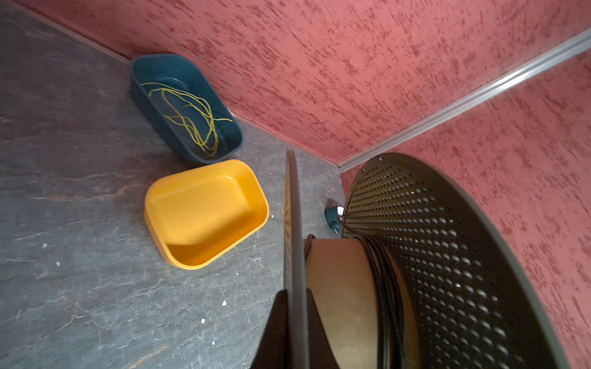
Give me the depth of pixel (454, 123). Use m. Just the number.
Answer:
0.772
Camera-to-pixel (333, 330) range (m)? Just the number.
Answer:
0.098
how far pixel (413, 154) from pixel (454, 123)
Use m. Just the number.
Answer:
0.165
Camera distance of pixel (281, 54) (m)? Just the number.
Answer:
0.510
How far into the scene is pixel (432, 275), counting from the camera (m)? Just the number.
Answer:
0.093
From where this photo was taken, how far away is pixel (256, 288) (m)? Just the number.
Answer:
0.493
